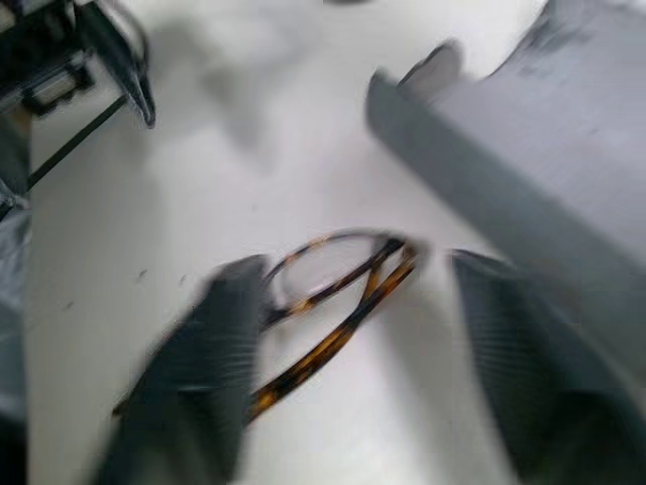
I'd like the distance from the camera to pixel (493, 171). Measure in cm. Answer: 15.1cm
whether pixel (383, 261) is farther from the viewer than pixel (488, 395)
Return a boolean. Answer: True
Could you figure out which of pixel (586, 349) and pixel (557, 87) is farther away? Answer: Pixel (557, 87)
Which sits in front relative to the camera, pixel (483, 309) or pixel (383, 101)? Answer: Pixel (483, 309)
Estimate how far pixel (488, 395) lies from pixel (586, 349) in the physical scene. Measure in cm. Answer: 2.4cm
